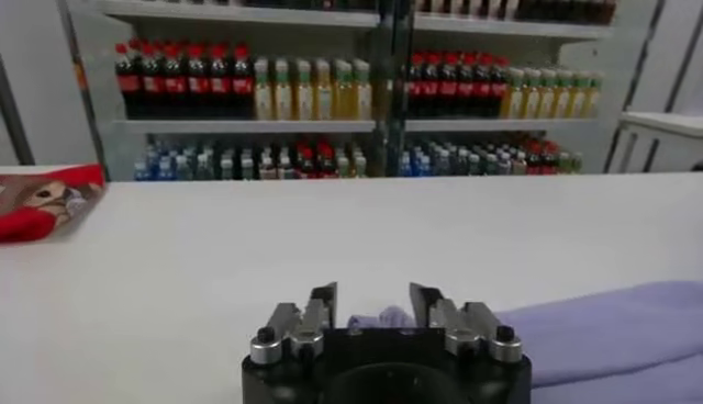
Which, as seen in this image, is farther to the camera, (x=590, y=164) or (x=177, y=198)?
(x=590, y=164)

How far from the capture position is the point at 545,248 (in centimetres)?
42.7

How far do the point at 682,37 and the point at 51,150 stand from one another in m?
3.489

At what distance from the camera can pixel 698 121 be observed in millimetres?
1239

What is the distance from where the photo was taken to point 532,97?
1441 mm

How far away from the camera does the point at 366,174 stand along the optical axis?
4.801ft

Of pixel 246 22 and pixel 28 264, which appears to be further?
pixel 246 22

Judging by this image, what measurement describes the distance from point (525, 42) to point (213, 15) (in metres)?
1.368

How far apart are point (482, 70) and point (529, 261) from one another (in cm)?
118.0

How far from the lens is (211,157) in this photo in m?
1.340

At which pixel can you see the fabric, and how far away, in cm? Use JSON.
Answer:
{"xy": [615, 328], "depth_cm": 30.1}

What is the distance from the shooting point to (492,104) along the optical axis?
1452mm

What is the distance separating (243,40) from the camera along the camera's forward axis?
1434mm

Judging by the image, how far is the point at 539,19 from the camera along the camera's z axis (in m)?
1.371

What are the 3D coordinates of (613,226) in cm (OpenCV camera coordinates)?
(35.3, 2.5, 48.4)

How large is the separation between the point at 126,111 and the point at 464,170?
127.8 cm

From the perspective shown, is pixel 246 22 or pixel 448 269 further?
pixel 246 22

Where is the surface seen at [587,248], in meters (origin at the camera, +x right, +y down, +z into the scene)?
(0.282, 0.049, 0.431)
